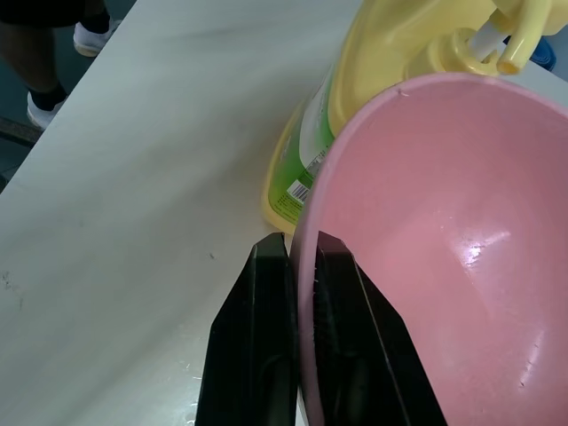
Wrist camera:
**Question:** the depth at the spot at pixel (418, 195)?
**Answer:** About 0.137 m.

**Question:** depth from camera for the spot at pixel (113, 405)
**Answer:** About 0.213 m.

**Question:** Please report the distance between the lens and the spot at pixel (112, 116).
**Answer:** About 0.284 m.

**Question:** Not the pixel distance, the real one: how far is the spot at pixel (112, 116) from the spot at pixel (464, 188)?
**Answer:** About 0.265 m.

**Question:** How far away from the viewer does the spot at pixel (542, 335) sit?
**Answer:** About 0.139 m.

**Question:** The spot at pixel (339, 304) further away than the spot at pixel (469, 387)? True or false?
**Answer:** False.

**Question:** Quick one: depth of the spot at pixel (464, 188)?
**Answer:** About 0.140 m.

